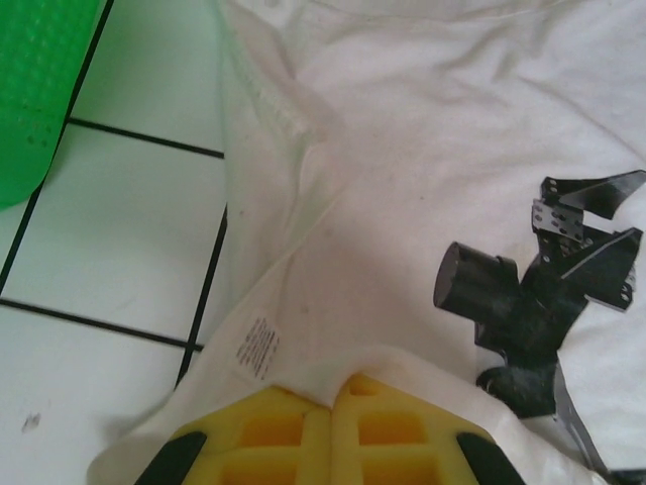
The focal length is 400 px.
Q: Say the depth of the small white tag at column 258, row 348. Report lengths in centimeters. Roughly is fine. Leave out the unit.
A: 19
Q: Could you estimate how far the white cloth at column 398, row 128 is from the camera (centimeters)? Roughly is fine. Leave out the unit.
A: 22
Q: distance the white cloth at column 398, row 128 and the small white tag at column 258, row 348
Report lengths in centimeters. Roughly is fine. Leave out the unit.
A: 14
